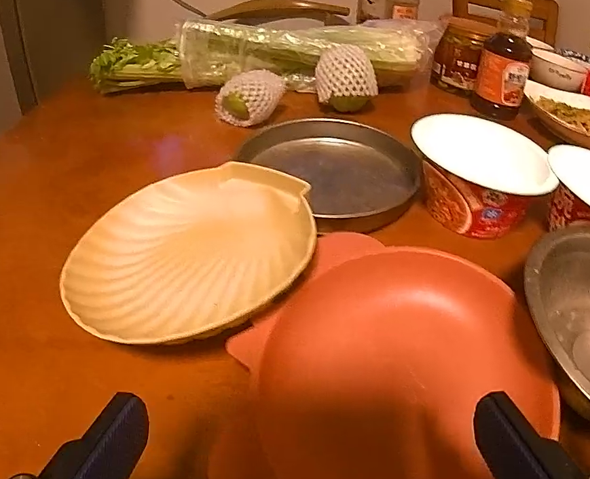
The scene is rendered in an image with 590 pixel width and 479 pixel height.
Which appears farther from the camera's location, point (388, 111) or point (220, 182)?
point (388, 111)

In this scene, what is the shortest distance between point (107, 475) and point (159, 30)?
1.512 m

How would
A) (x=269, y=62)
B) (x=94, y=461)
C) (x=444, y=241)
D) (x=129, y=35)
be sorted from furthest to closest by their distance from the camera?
(x=129, y=35), (x=269, y=62), (x=444, y=241), (x=94, y=461)

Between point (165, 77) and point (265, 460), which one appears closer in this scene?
point (265, 460)

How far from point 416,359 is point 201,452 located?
0.109 m

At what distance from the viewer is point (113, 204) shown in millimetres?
298

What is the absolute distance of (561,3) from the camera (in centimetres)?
105.1

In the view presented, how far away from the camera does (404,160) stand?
323 millimetres

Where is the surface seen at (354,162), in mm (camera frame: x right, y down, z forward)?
(48, -63, 335)

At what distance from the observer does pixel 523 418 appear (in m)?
0.086

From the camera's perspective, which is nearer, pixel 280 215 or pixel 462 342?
pixel 462 342

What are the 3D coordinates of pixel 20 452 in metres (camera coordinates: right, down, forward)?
(-0.136, 0.098, 0.150)

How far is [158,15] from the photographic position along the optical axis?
124.8 cm

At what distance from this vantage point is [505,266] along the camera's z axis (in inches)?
9.85

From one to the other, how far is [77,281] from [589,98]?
648mm

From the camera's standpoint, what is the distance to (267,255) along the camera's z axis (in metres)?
0.225

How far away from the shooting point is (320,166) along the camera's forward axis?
13.04 inches

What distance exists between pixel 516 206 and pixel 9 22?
38.05 inches

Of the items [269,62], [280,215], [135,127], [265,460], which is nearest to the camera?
[265,460]

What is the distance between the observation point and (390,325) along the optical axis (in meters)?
0.203

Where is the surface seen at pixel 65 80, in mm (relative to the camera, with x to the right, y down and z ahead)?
(-633, -451, 966)

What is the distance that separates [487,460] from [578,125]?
48.3 centimetres

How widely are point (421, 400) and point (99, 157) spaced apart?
0.340m
